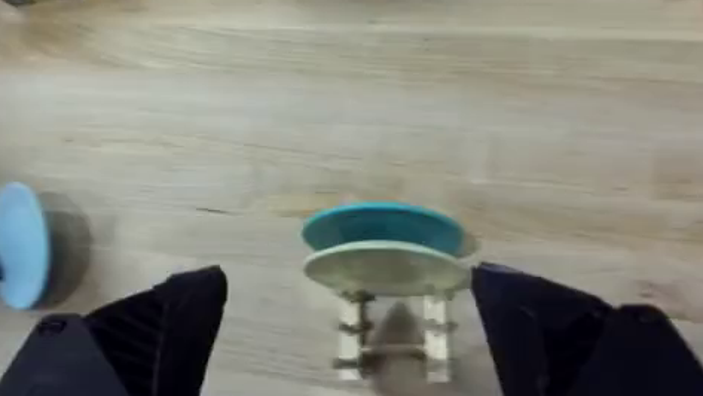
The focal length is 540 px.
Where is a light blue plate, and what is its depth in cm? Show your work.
Location: (20, 234)
Edges: (20, 183), (20, 308)
Size in pixels = 308 - 183 = 125 px
Actual size ≈ 11.5 cm
Distance = focal length · actual size / size in pixels = 540 · 11.5 / 125 = 49.7 cm
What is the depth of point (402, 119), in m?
0.474
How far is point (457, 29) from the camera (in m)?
0.482
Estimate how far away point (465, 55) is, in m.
0.475
